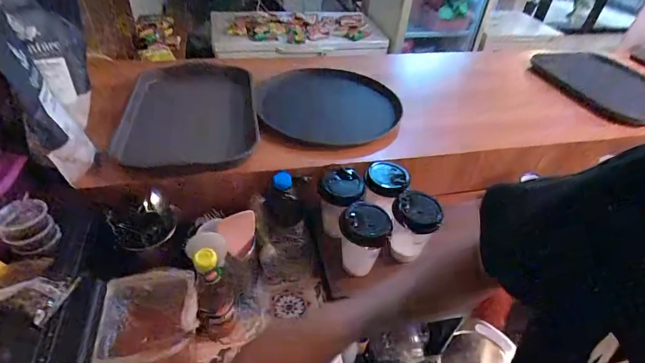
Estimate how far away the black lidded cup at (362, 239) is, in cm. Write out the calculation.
Edge pixels: (363, 201), (363, 276)
Physical size ~ 12.9 cm
Size in the image = 276 - 201 = 75 px
Focal length ~ 360 px
Distance from the camera = focal length * physical size / size in the image = 360 * 12.9 / 75 = 61.9 cm
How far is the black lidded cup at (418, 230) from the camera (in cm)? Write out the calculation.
Edge pixels: (408, 190), (408, 262)
Physical size ~ 13.0 cm
Size in the image = 262 - 190 = 72 px
Distance from the camera = focal length * physical size / size in the image = 360 * 13.0 / 72 = 65.0 cm
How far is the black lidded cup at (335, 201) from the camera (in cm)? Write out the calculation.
Edge pixels: (357, 172), (323, 230)
Physical size ~ 12.7 cm
Size in the image = sqrt((357 - 323)**2 + (230 - 172)**2) = 67 px
Distance from the camera = focal length * physical size / size in the image = 360 * 12.7 / 67 = 68.2 cm
